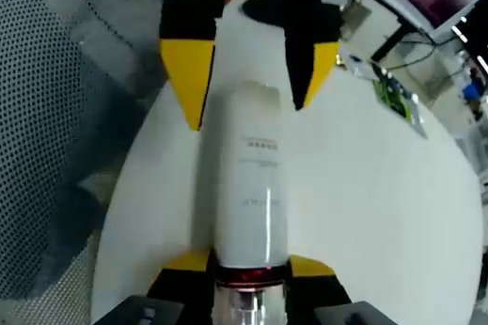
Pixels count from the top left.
check: width of the tall white bottle < 5 centimeters?
[A] Yes
[B] No
A
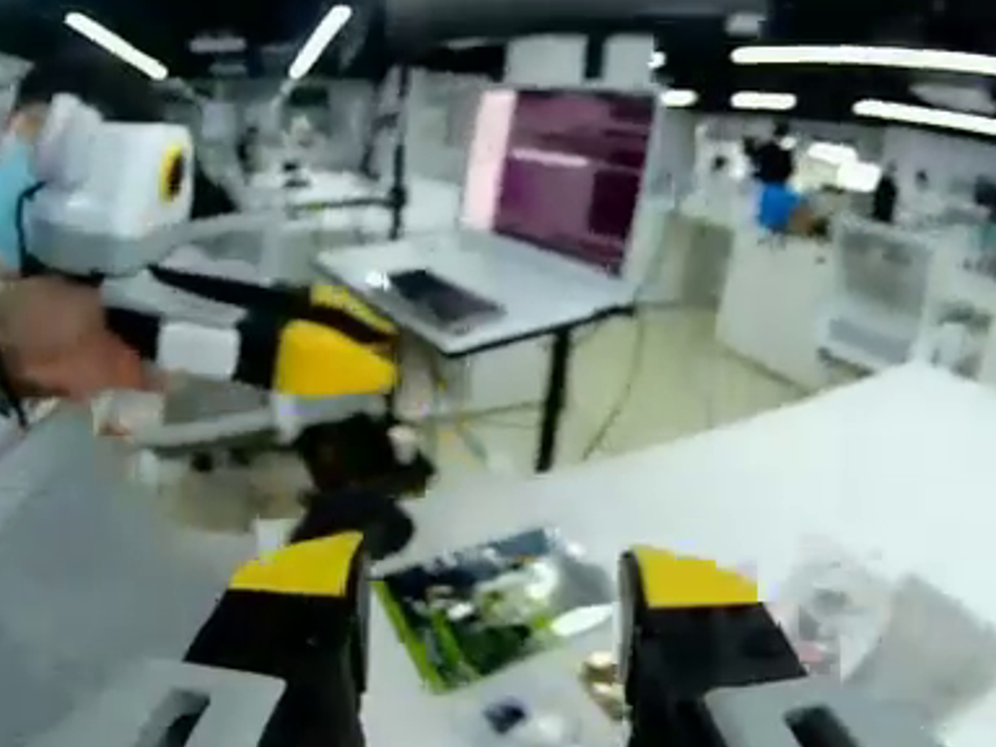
check: width of the monitor seen at (556, 164) < 9.1 centimeters?
[A] Yes
[B] No
B
